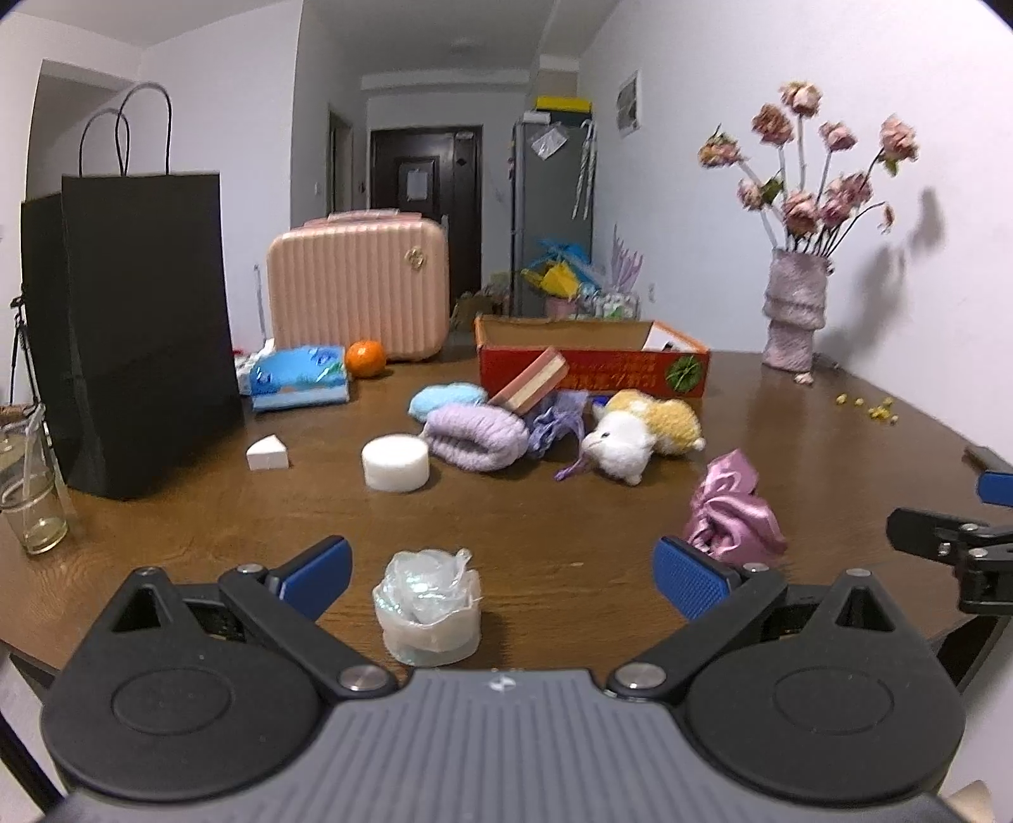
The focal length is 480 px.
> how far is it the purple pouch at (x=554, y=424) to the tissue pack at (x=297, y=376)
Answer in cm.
34.4cm
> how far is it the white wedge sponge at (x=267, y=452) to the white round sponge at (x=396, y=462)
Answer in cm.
14.7cm
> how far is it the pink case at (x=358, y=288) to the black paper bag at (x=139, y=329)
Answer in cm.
39.0cm
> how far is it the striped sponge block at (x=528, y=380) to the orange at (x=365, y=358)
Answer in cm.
33.2cm
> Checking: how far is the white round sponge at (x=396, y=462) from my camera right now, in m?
0.399m
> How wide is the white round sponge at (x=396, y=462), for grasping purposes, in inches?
2.4in
